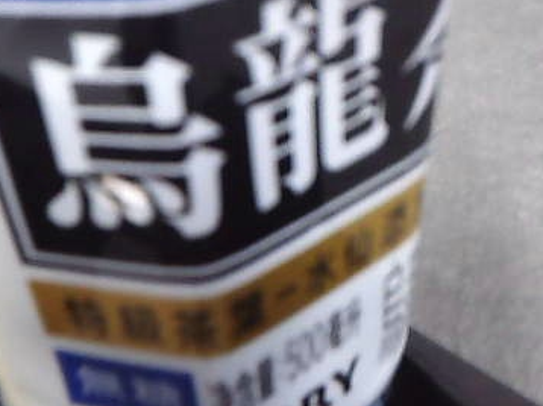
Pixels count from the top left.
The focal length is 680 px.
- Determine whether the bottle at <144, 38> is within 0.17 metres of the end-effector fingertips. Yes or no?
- Yes
